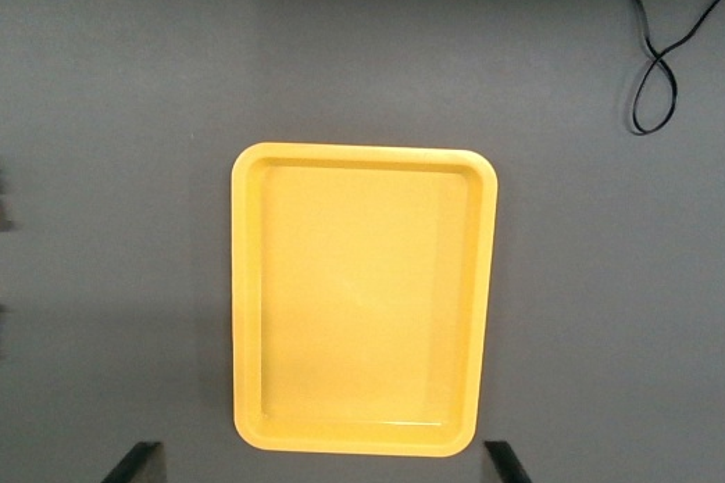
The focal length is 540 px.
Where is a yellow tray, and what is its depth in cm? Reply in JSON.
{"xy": [364, 242], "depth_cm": 57.2}
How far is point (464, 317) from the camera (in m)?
0.578
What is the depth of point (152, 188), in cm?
56.9
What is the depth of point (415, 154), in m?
0.532
